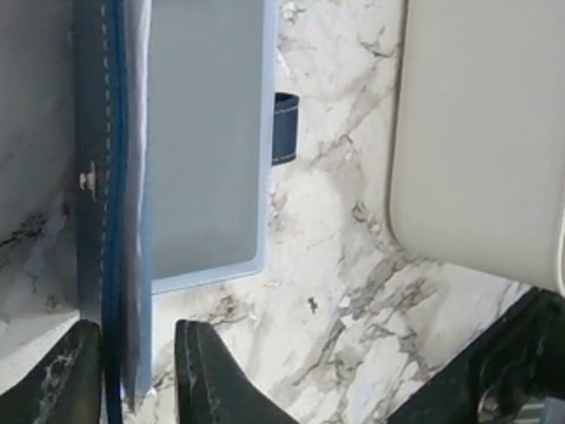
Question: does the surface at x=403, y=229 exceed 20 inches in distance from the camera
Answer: No

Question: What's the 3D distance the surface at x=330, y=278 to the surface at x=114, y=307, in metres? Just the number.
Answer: 0.198

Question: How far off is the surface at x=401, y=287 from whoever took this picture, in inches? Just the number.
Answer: 15.3

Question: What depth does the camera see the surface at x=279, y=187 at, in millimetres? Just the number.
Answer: 292

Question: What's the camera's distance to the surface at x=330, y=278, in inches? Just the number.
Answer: 13.1

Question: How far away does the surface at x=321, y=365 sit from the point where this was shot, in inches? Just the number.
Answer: 13.4

